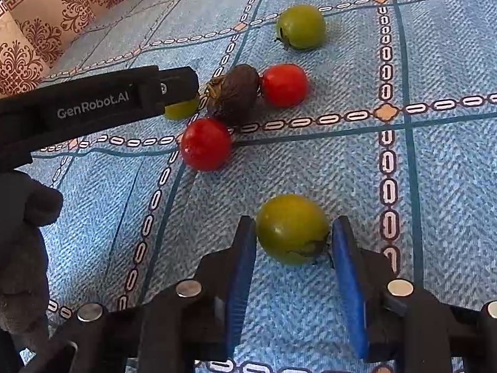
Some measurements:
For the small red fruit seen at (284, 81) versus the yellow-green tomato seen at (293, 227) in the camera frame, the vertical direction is up.
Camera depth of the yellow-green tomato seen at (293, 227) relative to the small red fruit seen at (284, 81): closer.
